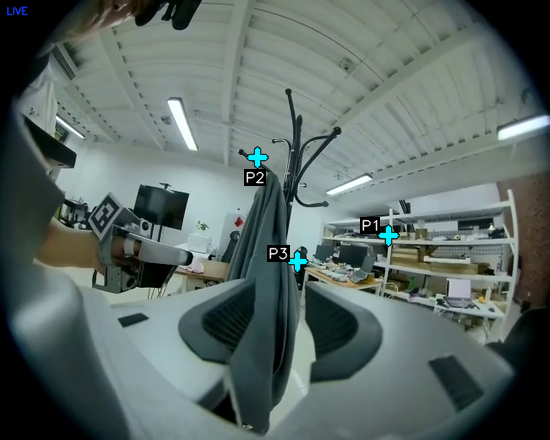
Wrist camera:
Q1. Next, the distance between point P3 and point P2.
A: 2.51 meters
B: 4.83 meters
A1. A: 2.51 meters

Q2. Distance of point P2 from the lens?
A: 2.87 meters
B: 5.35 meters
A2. A: 2.87 meters

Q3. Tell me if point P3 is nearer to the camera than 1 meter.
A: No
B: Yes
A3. A: No

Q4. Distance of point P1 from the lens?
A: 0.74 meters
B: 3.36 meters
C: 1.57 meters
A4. B: 3.36 meters

